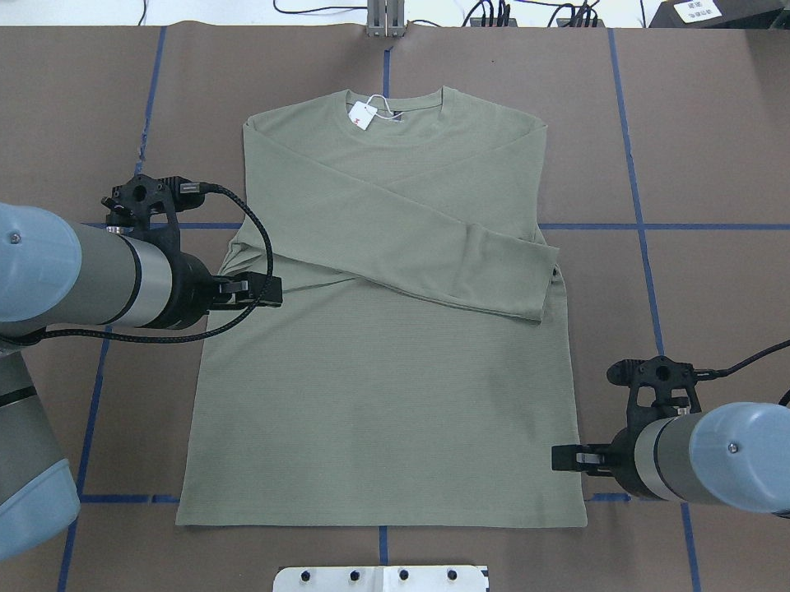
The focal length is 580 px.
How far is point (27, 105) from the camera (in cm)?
97.4
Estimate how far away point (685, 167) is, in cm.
94.0
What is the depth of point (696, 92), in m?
0.99
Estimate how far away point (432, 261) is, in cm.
86.4
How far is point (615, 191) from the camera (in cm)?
93.1
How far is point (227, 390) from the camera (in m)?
0.80
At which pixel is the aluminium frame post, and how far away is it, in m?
(385, 18), 0.991 m
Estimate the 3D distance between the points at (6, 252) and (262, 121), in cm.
65.6
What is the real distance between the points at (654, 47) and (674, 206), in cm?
32.3
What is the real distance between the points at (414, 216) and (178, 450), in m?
0.48
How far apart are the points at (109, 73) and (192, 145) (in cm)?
21.8
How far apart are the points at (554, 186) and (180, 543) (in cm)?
75.0
